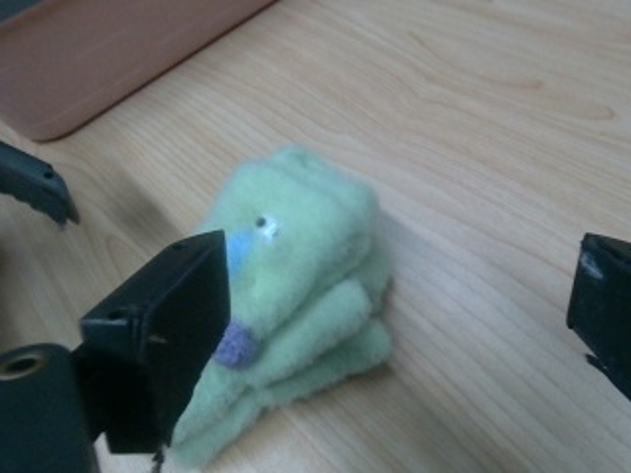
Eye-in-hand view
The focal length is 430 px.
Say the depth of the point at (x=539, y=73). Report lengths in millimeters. 233 millimeters
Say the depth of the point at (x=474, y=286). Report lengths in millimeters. 174 millimeters
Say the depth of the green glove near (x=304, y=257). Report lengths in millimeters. 146 millimeters
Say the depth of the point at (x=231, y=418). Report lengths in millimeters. 159 millimeters
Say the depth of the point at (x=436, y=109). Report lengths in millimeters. 236 millimeters
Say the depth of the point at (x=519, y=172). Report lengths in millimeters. 199 millimeters
